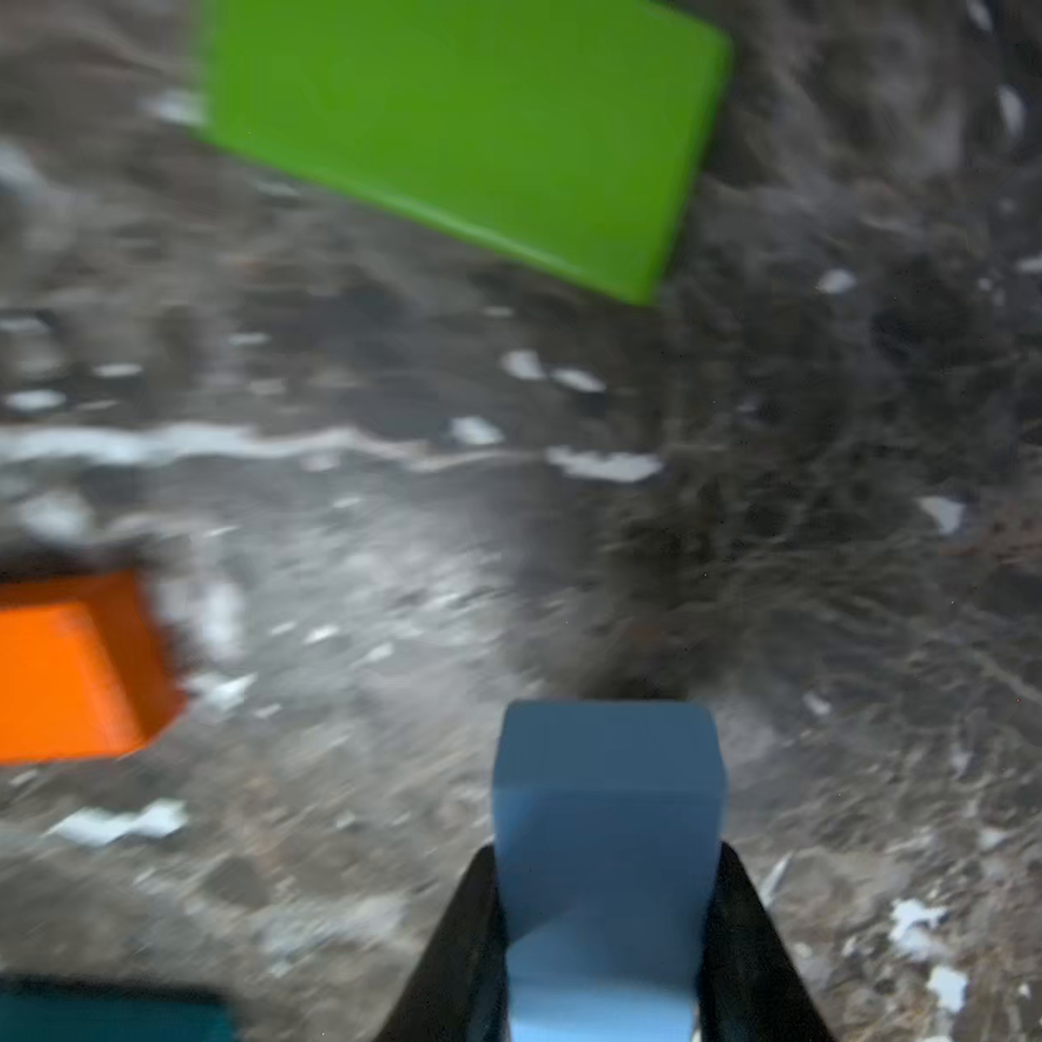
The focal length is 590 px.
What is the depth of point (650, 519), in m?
0.101
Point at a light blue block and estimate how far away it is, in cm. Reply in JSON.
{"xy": [608, 772], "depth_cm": 7.3}
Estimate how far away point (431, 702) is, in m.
0.115
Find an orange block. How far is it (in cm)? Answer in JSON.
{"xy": [23, 670], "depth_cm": 10.1}
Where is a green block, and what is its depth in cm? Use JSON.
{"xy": [515, 121], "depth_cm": 6.9}
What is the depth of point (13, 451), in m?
0.103
